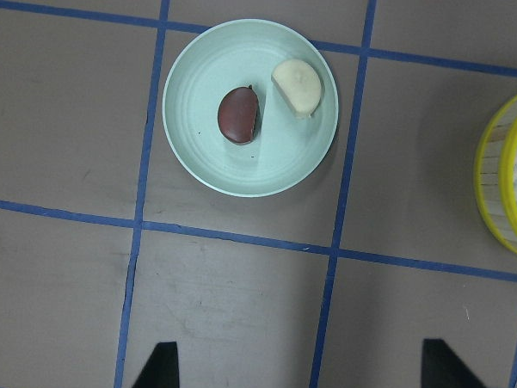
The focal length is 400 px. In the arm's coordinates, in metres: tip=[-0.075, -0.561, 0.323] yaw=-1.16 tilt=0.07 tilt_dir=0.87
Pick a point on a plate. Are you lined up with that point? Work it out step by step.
Plate: at (248, 175)
Where the gripper would land: (285, 242)
Error right in the image ~ -0.043 m
Error up in the image ~ 0.081 m
Image right, in the arm's axes = (cos(yaw), sin(yaw)) = (cos(-1.16), sin(-1.16)) = (0.399, -0.917)
Image up, in the arm's axes = (-sin(yaw), cos(yaw)) = (0.917, 0.399)
Move = error right * image right + error up * image up = -0.043 * (0.399, -0.917) + 0.081 * (0.917, 0.399) = (0.057, 0.072) m
Target = tip + move = (-0.075, -0.561) + (0.057, 0.072) = (-0.018, -0.489) m
Distance to move = sqrt(0.057**2 + 0.072**2) = 0.092 m
Lined up (within 0.02 m)? 0.092 >= 0.02, so no
